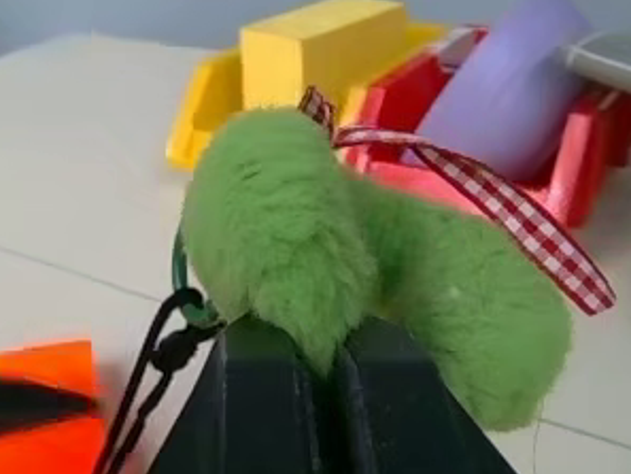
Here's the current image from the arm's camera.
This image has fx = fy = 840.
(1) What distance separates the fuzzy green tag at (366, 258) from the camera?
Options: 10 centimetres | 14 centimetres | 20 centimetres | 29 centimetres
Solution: 10 centimetres
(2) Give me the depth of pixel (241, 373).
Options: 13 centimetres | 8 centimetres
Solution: 8 centimetres
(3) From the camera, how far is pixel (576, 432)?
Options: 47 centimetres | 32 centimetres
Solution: 32 centimetres
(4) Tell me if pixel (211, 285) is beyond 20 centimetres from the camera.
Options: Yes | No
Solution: No
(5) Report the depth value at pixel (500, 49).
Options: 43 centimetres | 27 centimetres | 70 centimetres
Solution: 43 centimetres
